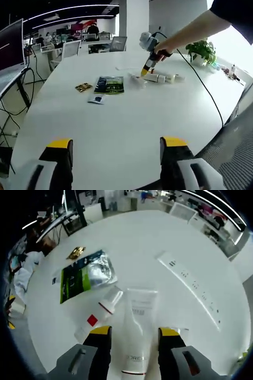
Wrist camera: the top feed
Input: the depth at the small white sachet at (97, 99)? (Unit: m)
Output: The camera is 0.356 m from the small white sachet at (97, 99).
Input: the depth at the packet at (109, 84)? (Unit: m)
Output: Depth: 0.447 m.
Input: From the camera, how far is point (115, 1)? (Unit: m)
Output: 3.519 m, roughly.
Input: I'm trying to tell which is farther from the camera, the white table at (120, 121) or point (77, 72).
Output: Point (77, 72) sits farther back.
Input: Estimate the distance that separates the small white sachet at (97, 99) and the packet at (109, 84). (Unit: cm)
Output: Just about 11.2 cm.
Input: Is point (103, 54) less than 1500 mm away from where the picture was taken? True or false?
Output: True
